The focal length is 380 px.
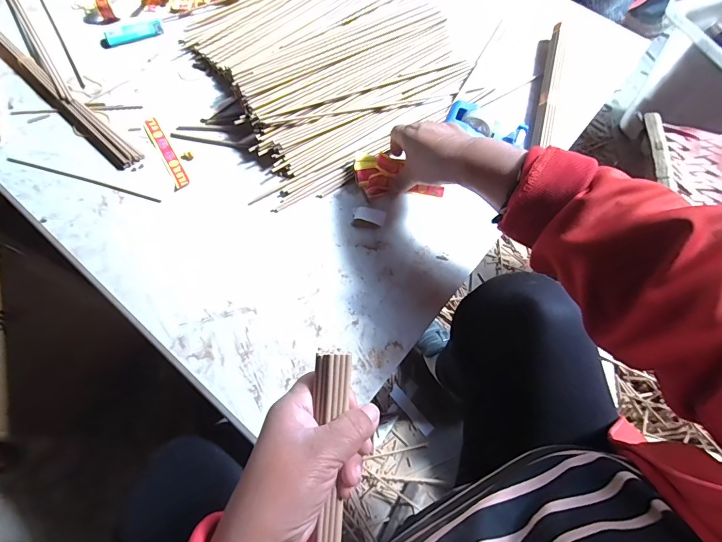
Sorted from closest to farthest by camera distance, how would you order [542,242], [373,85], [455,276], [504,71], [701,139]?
[542,242], [455,276], [373,85], [504,71], [701,139]

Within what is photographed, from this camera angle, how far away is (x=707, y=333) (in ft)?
0.715

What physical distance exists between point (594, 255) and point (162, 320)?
0.396 metres

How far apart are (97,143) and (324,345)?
1.237 feet

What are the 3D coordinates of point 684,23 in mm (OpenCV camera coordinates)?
(695, -531, 810)

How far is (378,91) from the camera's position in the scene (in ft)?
1.644

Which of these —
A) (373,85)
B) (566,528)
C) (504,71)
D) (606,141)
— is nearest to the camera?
(566,528)

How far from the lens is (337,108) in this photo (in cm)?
47.8

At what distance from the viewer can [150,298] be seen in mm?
397

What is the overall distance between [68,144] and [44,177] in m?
0.051

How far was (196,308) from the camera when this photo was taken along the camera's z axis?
1.298 ft

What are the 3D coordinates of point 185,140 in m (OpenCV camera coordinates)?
(-0.221, -0.164, 0.475)

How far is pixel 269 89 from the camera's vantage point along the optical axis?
461 millimetres

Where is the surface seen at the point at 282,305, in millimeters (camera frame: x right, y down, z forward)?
(-84, 37, 401)

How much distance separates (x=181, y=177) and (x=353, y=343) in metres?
0.288

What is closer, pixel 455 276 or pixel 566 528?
pixel 566 528

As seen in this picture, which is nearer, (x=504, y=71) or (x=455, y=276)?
(x=455, y=276)

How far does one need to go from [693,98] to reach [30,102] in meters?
1.230

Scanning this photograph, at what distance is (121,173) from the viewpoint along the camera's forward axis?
452mm

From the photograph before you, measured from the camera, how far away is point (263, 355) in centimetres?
38.1

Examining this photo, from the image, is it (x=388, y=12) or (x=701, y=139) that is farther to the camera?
(x=701, y=139)

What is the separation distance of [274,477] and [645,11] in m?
1.600

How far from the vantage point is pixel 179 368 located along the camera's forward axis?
371mm
